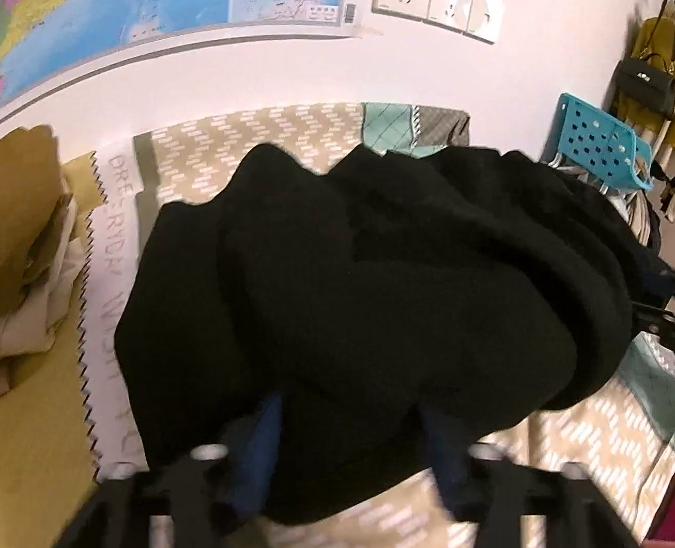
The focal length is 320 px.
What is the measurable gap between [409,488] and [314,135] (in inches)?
14.75

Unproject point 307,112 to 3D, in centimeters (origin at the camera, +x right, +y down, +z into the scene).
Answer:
(-3.7, -19.8, 35.1)

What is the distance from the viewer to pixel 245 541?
0.092 metres

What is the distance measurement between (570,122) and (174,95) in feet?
2.624

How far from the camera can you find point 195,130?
298 mm

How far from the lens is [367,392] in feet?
0.332

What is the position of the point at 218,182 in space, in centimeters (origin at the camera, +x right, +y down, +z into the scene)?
(-10.9, -8.6, 26.9)

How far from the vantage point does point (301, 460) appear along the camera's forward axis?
0.096 m

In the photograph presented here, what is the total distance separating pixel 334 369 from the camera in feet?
0.343

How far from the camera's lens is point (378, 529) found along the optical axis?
10.2 cm

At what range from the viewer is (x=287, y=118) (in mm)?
343

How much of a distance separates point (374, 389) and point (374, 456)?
2.5 cm

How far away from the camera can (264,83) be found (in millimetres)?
313

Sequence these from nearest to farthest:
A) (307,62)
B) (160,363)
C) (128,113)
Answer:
(160,363) → (128,113) → (307,62)

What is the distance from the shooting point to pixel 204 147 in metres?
0.313

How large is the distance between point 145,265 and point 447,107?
487 mm

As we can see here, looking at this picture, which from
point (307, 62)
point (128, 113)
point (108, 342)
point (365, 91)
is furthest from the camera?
point (365, 91)

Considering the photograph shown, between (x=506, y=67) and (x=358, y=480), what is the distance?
0.636 m

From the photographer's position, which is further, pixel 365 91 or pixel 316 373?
pixel 365 91

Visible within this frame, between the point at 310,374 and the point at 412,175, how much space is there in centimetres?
14.8

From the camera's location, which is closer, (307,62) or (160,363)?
(160,363)

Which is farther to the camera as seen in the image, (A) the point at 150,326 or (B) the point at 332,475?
(A) the point at 150,326

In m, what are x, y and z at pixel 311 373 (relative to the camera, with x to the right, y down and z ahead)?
(-0.009, 0.034, 0.106)
